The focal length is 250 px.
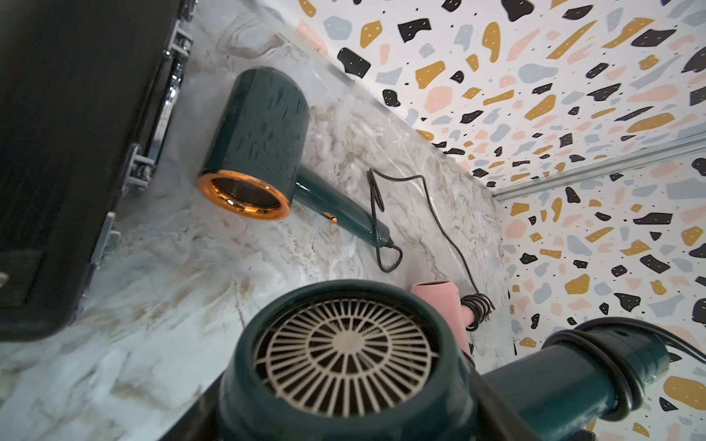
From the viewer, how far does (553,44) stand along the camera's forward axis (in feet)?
1.20

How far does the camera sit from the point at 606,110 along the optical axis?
487mm

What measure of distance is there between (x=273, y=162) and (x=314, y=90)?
189 millimetres

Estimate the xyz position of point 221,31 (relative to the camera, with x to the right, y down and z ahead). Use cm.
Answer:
(-13.2, -19.2, 25.7)

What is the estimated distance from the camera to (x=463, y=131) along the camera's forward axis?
553 millimetres

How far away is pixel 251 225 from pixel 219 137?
0.275 ft

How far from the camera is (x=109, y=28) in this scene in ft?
0.48

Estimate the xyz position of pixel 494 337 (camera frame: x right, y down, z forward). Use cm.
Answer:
(36.2, 25.2, 61.3)

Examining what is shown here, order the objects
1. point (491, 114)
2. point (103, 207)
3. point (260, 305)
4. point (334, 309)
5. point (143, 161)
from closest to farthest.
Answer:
point (334, 309) → point (103, 207) → point (143, 161) → point (260, 305) → point (491, 114)

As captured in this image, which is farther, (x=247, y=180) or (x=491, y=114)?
(x=491, y=114)

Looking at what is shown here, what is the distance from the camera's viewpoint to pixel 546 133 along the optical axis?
556 millimetres

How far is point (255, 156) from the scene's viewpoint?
0.607 feet

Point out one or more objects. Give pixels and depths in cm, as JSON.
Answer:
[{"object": "dark green hair dryer", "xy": [343, 355], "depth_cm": 7.5}]

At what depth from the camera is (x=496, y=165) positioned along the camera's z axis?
68.2cm

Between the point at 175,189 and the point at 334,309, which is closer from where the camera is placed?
the point at 334,309

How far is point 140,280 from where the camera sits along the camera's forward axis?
0.18 m

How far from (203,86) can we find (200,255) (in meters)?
0.15

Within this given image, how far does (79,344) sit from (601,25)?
64.2 cm
